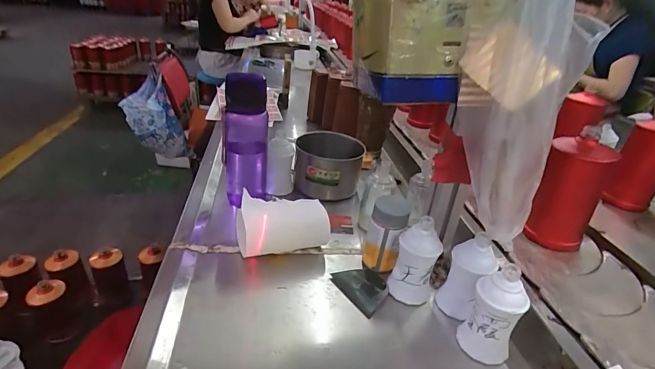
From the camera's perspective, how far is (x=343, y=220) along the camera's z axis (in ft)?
2.155

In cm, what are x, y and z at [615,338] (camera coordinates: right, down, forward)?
(34.9, 18.6, 44.6)

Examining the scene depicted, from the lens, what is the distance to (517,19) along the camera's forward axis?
353mm

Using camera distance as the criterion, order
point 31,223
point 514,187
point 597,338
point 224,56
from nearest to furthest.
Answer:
point 514,187 → point 597,338 → point 31,223 → point 224,56

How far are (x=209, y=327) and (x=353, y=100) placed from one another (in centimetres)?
73.5

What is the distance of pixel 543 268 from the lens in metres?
0.554

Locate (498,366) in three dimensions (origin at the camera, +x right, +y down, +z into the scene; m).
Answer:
(0.200, 0.212, 0.430)

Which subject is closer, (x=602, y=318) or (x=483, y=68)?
(x=483, y=68)

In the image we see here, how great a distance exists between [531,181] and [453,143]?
5.76 inches

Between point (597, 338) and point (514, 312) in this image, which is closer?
point (514, 312)

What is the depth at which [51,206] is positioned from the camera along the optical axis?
159.1 centimetres

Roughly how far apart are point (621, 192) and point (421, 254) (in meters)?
0.549

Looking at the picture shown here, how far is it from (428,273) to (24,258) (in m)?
1.166

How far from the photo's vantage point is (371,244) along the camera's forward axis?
0.529 metres

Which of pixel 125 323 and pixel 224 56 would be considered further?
pixel 224 56

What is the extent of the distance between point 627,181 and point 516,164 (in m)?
0.542

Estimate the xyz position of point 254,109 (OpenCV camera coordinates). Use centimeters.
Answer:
(-11.4, -11.8, 57.9)

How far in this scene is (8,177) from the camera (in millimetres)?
1720

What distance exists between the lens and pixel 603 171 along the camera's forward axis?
21.23 inches

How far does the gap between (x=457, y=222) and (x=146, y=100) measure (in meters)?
1.096

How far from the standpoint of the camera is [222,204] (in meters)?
0.698

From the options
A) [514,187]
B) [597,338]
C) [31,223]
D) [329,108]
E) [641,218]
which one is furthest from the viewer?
[31,223]

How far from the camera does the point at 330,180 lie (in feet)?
2.234
